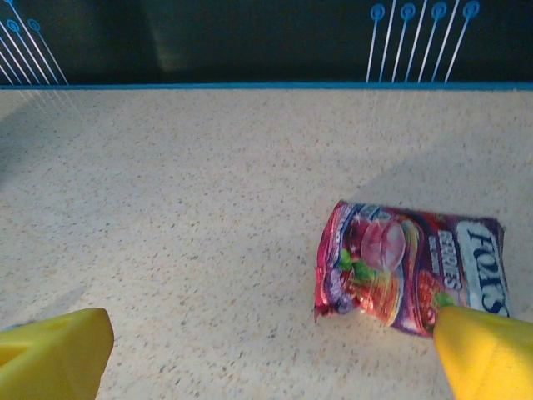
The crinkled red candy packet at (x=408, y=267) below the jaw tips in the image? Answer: No.
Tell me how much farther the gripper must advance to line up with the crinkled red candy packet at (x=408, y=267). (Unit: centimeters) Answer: It's 11.7 centimeters.
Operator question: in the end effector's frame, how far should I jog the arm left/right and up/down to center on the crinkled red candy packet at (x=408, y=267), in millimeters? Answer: Go 97 millimeters to the right and 69 millimeters down.
